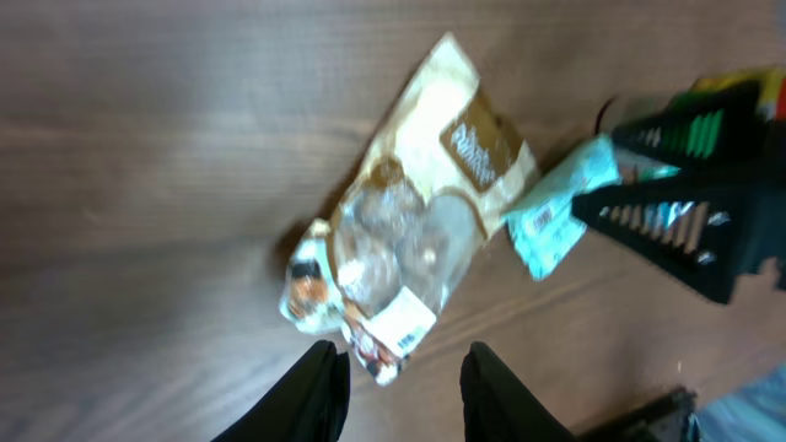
Please estimate the real-world length of the snack bag at [381, 259], taking its longest visible dimension. In cm, please. Reply in plain English. The maximum extent of the snack bag at [381, 259] is roughly 19.4 cm.
Depth of the teal packet from the viewer, in cm? Reply in plain English. In this image, the depth of the teal packet is roughly 33.8 cm.
